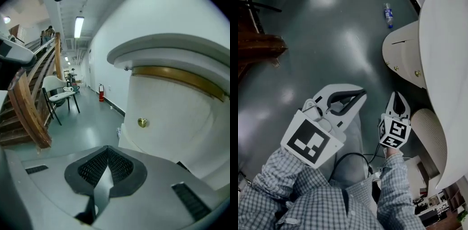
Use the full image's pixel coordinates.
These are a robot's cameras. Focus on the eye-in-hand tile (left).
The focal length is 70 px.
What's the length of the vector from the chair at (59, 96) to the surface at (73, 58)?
~187.1 inches.

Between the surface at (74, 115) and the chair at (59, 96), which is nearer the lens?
The chair at (59, 96).

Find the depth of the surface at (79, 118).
~43.1 inches.

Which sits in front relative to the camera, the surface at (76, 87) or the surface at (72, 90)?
The surface at (72, 90).

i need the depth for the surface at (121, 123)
~41.8 inches.

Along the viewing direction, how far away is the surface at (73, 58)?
~128.2 inches.

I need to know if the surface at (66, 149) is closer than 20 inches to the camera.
No.

